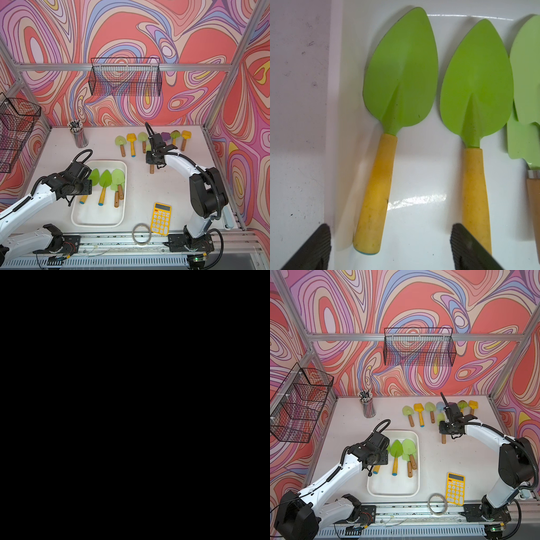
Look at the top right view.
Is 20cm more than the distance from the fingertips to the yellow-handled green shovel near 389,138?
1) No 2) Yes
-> 2
